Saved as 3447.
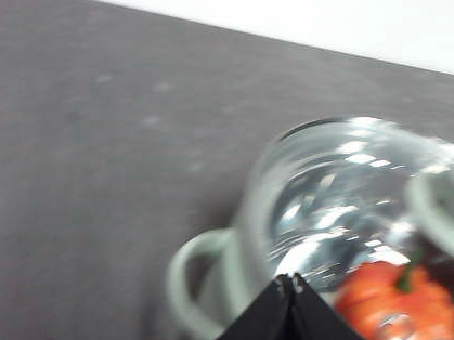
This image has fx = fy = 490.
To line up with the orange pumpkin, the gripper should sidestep right.
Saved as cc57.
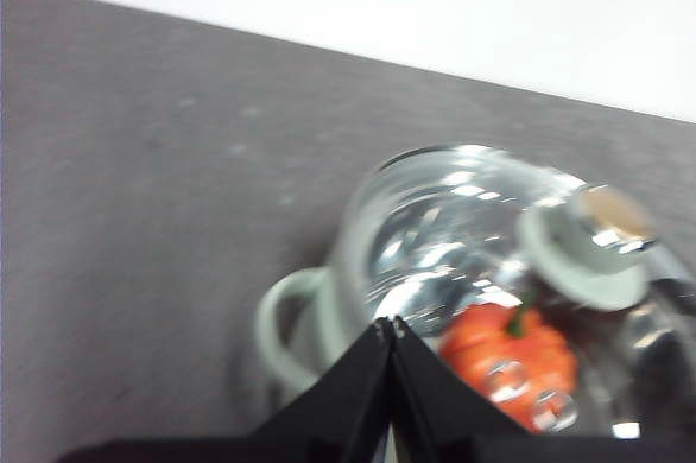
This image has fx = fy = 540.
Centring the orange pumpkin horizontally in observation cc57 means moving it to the left.
